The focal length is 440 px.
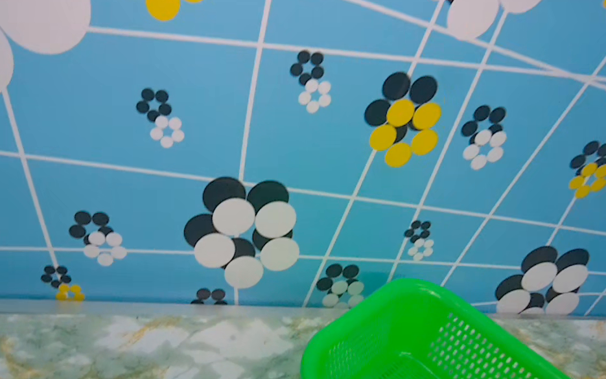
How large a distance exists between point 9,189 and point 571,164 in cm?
71.5

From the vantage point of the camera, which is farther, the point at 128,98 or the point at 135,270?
the point at 135,270

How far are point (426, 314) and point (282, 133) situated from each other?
28.6 centimetres

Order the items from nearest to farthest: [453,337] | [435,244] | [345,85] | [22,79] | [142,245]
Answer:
[22,79] < [345,85] < [142,245] < [453,337] < [435,244]

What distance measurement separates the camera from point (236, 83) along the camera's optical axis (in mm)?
464

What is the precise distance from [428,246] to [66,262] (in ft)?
1.644

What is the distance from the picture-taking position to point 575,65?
0.569 metres

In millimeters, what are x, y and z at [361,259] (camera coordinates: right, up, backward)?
(77, -92, -652)

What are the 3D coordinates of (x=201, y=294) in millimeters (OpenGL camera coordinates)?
(-146, -139, -607)

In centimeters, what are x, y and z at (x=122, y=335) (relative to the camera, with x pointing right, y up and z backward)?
(-22.6, -17.0, -51.4)

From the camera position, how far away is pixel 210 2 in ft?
1.354

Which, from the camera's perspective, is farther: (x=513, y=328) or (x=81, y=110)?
(x=513, y=328)

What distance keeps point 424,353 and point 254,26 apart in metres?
0.443

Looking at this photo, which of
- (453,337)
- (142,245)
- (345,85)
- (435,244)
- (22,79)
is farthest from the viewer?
(435,244)

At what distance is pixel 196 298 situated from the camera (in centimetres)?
60.8

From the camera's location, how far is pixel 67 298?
0.549 m

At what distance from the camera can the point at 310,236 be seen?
1.991 ft

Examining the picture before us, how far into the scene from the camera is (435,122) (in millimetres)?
560

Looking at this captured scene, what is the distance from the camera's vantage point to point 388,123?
54.5 centimetres

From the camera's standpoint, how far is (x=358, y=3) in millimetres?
457

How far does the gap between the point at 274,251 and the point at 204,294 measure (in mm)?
117

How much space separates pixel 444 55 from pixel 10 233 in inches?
21.38

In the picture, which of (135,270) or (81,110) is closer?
(81,110)
